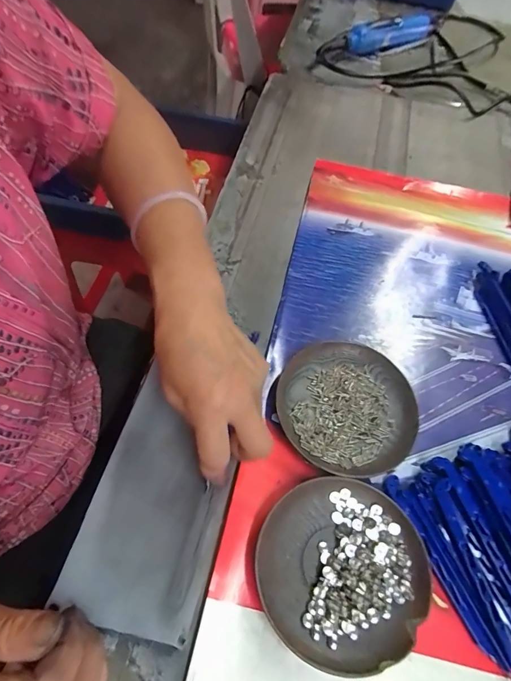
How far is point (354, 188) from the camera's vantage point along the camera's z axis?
0.478 metres

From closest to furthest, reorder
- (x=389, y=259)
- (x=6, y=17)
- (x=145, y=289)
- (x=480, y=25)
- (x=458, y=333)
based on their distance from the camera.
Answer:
(x=6, y=17), (x=458, y=333), (x=389, y=259), (x=480, y=25), (x=145, y=289)

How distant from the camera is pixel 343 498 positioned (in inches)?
10.36

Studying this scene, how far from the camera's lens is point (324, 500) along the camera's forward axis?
10.32 inches

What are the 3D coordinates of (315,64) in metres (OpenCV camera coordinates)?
(0.094, -0.426, 0.625)

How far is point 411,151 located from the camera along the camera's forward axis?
539 millimetres

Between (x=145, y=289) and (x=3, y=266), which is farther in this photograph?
(x=145, y=289)

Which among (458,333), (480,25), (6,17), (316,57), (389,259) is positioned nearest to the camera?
(6,17)

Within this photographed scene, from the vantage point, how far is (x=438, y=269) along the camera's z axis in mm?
416

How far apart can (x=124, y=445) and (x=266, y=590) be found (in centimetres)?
14.4

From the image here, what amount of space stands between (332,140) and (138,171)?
0.349 meters

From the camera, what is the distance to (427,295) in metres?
0.394

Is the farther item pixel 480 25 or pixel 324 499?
pixel 480 25

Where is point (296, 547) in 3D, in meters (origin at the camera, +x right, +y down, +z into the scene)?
(0.029, 0.147, 0.246)

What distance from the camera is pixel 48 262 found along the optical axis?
0.285m

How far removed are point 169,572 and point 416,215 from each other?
0.454m

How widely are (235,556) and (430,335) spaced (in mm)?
272

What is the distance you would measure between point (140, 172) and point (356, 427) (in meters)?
0.266

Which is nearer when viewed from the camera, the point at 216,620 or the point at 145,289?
the point at 216,620

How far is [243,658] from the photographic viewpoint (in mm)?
214

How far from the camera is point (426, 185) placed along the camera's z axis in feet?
1.617

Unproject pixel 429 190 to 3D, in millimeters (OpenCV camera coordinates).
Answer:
(219, -183, 486)

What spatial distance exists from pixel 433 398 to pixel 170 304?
24.2cm
